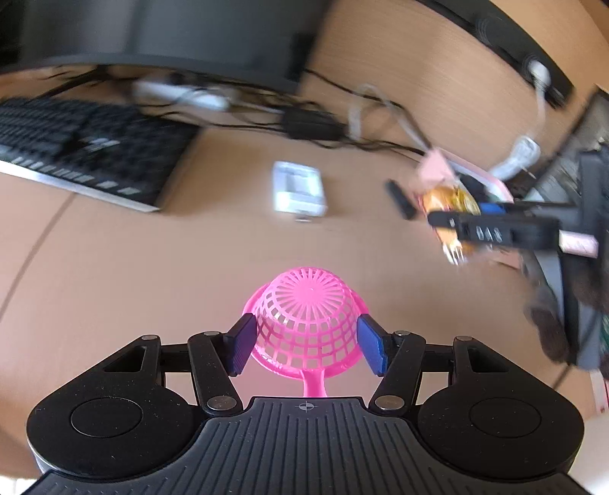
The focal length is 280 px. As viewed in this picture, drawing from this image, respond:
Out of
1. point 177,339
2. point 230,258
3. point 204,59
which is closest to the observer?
point 177,339

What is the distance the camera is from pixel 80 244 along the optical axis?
0.205 m

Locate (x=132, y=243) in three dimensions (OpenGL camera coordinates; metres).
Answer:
(-0.152, 0.011, -0.227)

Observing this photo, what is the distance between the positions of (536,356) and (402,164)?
41.6cm

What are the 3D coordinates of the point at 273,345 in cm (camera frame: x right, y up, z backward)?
(-1.4, -4.6, -14.1)

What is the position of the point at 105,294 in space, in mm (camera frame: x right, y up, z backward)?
(-158, -31, -191)

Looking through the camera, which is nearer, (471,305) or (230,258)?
(230,258)

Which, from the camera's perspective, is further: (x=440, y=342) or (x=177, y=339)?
(x=440, y=342)

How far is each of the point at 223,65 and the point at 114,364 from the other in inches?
13.79

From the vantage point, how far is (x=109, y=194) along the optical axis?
9.04 inches

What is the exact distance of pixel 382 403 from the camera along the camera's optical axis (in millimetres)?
60

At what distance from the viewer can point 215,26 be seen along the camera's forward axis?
0.253 metres

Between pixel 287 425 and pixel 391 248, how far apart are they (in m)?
0.305

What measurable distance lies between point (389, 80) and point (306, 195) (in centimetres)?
29.9

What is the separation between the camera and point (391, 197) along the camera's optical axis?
0.410 metres

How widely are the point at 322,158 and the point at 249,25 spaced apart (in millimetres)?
223

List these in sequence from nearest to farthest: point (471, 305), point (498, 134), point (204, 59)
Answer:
point (204, 59), point (471, 305), point (498, 134)

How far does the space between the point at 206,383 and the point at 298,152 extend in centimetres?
38.0

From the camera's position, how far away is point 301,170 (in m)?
0.347

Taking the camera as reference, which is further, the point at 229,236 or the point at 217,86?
the point at 217,86

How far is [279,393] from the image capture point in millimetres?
195

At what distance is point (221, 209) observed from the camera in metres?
0.286

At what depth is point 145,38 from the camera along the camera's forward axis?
0.808ft
